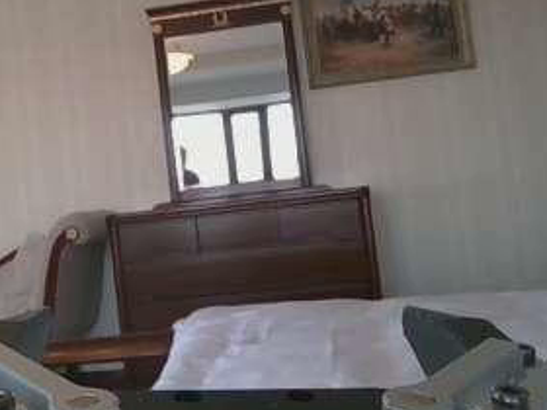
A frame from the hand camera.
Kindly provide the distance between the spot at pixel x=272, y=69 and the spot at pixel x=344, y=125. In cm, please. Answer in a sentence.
As the crow flies, the spot at pixel x=272, y=69 to the spot at pixel x=344, y=125 is 44cm.
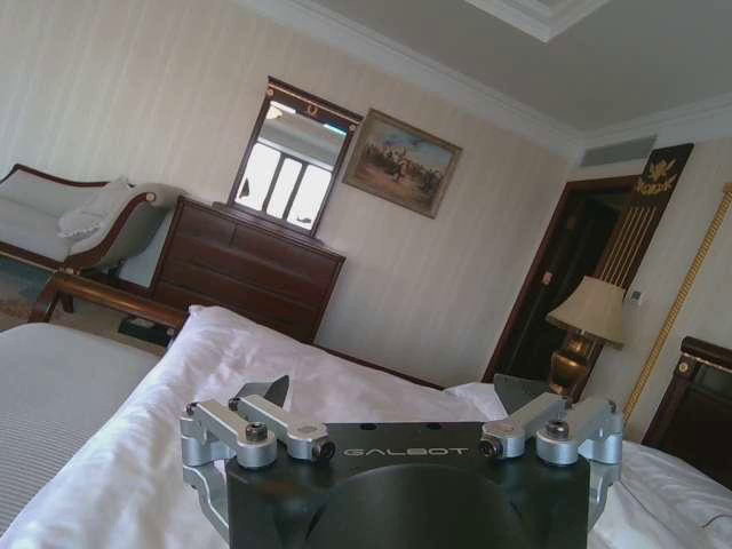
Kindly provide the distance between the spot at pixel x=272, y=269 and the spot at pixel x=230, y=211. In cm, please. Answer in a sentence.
As the crow flies, the spot at pixel x=272, y=269 to the spot at pixel x=230, y=211 is 50cm.
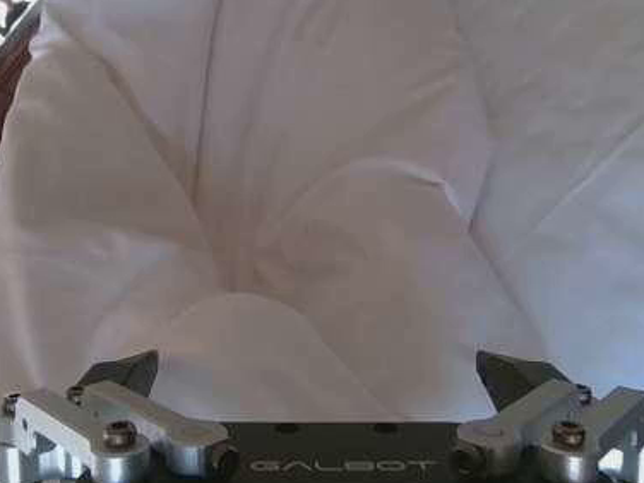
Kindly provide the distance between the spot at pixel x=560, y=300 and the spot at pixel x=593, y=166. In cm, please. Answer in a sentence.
As the crow flies, the spot at pixel x=560, y=300 to the spot at pixel x=593, y=166 is 9cm.
